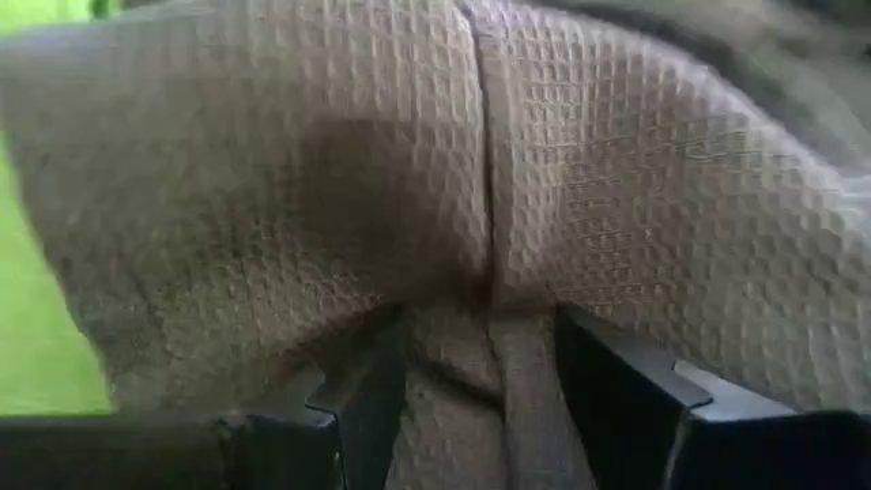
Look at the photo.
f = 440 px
In the left-right direction, the grey towel at 483,291 is displaced from the claw by 1 millimeter to the left.
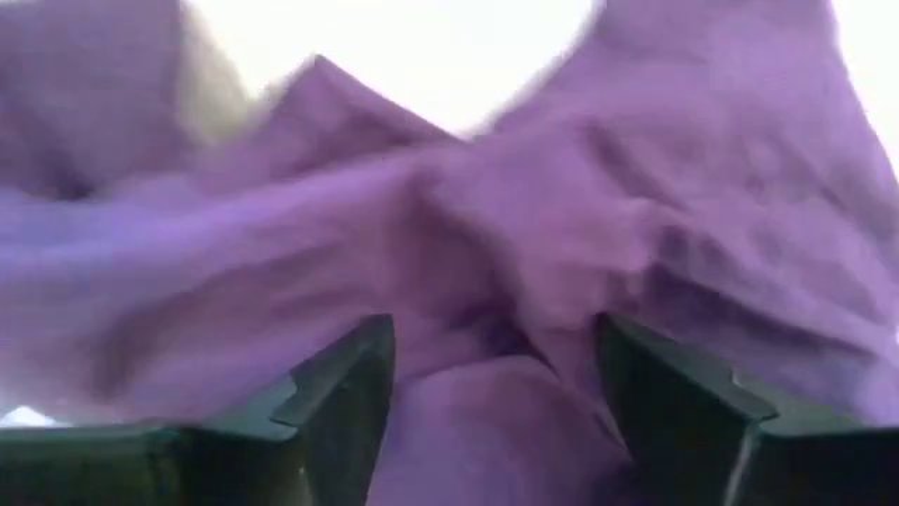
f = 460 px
In the left-right direction, the purple towel at 562,238 is displaced from the claw by 15 millimeters to the right.
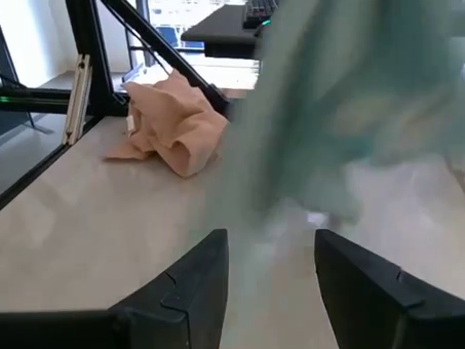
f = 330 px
In the left-right direction, the peach towel at 170,122 is displaced from the claw by 111 millimeters to the left.
